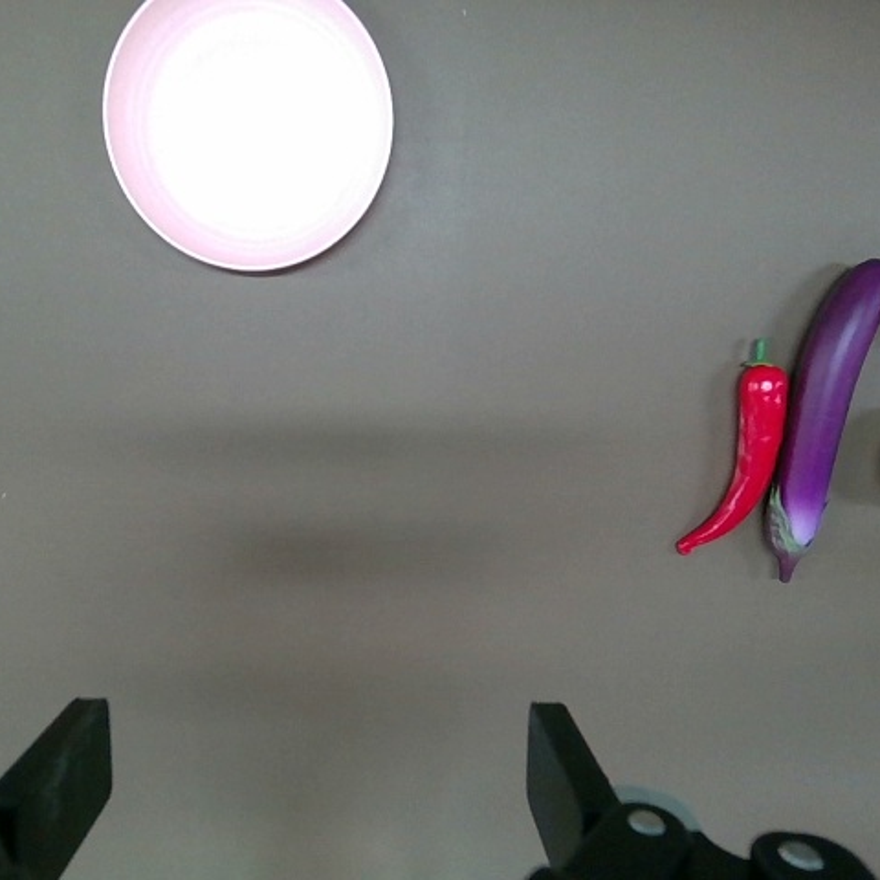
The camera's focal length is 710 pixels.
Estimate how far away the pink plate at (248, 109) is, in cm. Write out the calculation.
Physical size ≈ 19.4 cm
Edges: (107, 135), (391, 135)
Apparent size = 391 - 107 = 284 px
Depth = focal length · physical size / apparent size = 710 · 19.4 / 284 = 48.5 cm
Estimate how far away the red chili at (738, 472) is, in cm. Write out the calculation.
Physical size ≈ 14.1 cm
Edges: (713, 540), (779, 367)
Apparent size = √((779 - 713)² + (540 - 367)²) = 185 px
Depth = focal length · physical size / apparent size = 710 · 14.1 / 185 = 54.1 cm
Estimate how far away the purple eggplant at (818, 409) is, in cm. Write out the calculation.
Physical size ≈ 22.3 cm
Edges: (775, 552), (863, 263)
Apparent size = √((863 - 775)² + (552 - 263)²) = 302 px
Depth = focal length · physical size / apparent size = 710 · 22.3 / 302 = 52.4 cm
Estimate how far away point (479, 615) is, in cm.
58.5
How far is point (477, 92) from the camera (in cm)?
49.9
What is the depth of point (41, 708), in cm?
60.2
